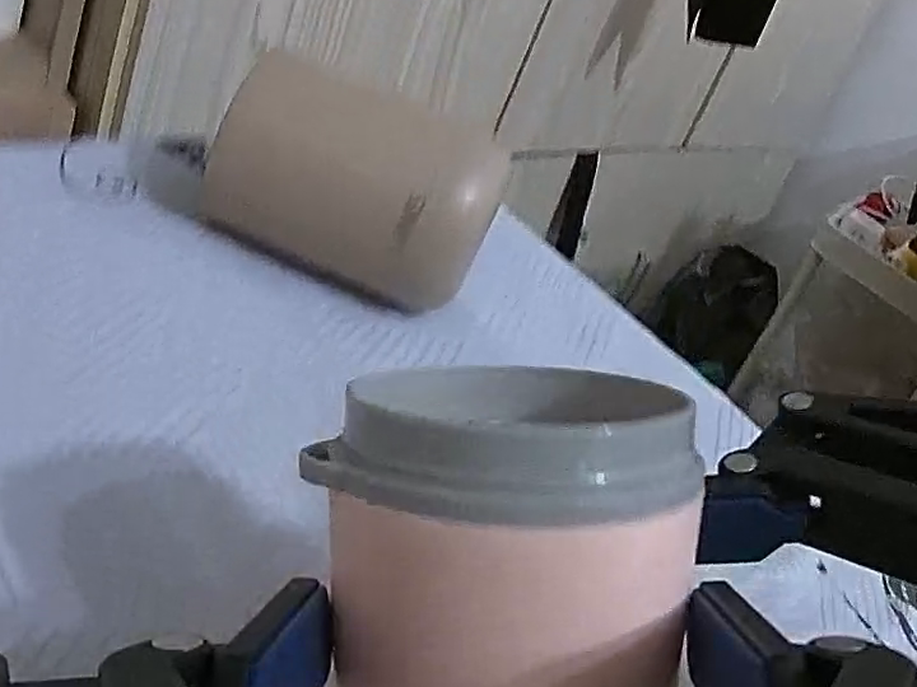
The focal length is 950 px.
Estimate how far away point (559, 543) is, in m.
0.115
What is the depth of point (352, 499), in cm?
12.5
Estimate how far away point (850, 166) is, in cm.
140.2
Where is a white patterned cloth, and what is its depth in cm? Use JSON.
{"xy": [46, 410], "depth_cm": 25.4}
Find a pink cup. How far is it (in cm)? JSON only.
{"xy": [513, 513], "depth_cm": 11.5}
